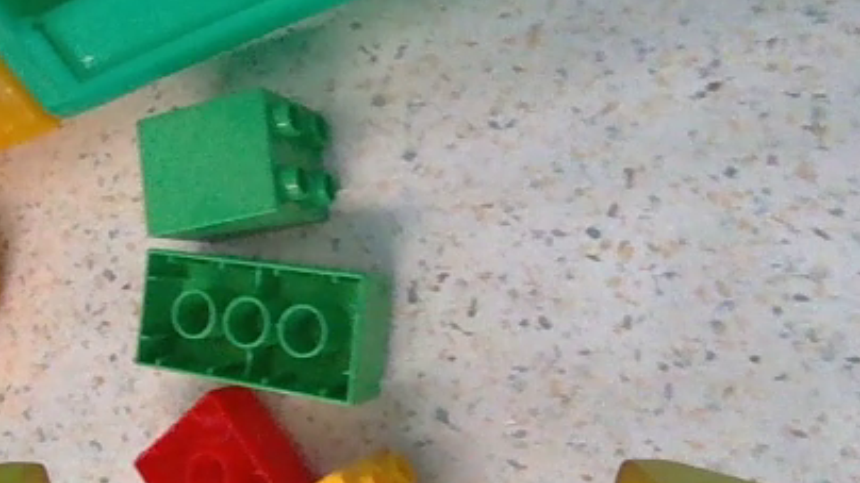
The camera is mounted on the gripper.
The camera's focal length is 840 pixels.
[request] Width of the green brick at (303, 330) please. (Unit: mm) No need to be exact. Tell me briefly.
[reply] The width of the green brick at (303, 330) is 33 millimetres.
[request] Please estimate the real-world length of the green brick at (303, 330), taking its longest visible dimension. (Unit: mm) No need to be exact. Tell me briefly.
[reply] The overall length of the green brick at (303, 330) works out to 66 millimetres.
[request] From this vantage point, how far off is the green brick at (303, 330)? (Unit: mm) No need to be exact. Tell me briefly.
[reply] The z-distance from the camera to the green brick at (303, 330) is 212 millimetres.
